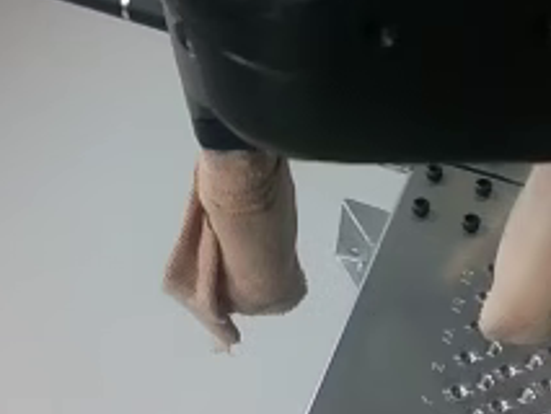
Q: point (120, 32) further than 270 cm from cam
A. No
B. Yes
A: A
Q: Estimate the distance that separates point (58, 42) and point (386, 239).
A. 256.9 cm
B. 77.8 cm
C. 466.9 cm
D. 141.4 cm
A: D
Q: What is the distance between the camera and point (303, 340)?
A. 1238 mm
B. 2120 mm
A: A
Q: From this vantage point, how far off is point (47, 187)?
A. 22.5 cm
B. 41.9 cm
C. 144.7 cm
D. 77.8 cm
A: C
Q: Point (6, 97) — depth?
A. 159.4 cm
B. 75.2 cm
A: A
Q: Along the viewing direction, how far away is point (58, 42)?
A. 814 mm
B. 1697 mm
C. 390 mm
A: B
